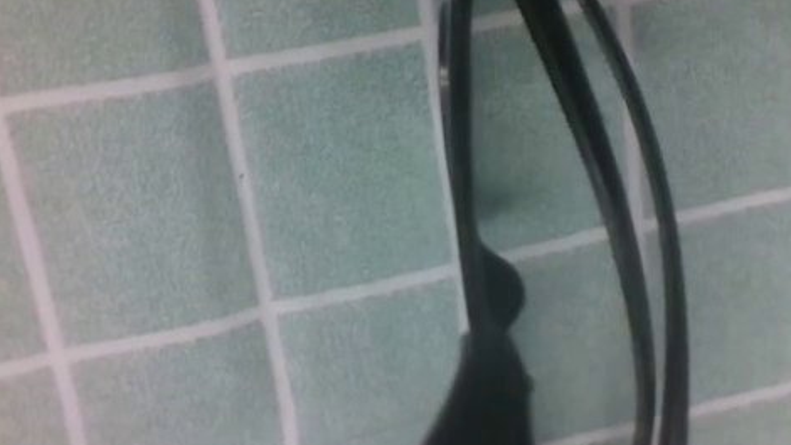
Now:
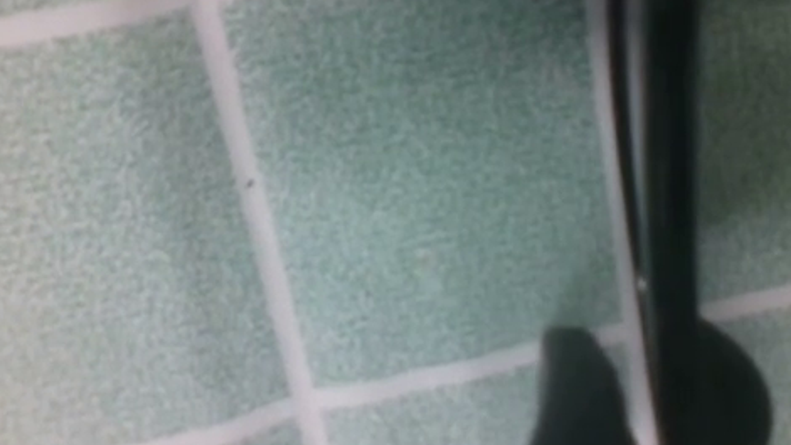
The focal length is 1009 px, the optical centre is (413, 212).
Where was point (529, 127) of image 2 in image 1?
[398, 148]
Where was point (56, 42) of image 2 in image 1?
[143, 95]
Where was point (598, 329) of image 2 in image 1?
[439, 267]
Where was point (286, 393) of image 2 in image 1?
[257, 303]
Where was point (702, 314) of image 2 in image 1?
[496, 258]
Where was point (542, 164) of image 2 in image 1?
[405, 169]
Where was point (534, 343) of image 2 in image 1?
[403, 275]
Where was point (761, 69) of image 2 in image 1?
[522, 119]
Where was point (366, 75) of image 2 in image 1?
[309, 116]
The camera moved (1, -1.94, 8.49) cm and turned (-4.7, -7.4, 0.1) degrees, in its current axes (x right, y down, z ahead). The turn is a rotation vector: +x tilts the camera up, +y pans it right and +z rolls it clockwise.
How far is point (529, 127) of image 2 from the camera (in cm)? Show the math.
Match in image 1: (398, 148)
Lens distortion: small
Without the rotation = (398, 148) rotated by (4.7, 7.4, -0.1) degrees = (529, 63)
Disparity in y = 63 − 127 = -64 px
Pixels from centre = 63 − 212 = -149 px
Depth = (focal length × move down − pixels from centre × move ahead) / disparity = (1009 × (-1.94) − (-149) × 8.49) / (-64) = (-1957.46 − (-1265.01)) / (-64) = -692.45 / (-64) = 10.8 cm
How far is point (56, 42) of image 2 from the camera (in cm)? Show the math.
Match in image 1: (143, 95)
Lens distortion: small
Without the rotation = (143, 95) rotated by (4.7, 7.4, -0.1) degrees = (276, 15)
Disparity in x = 276 − 56 = 220 px
Pixels from centre = 276 − 413 = -137 px
Depth = (focal length × move right − pixels from centre × move ahead) / disparity = (1009 × 1 − (-137) × 8.49) / 220 = (1009 − (-1163.13)) / 220 = 2172.13 / 220 = 9.9 cm
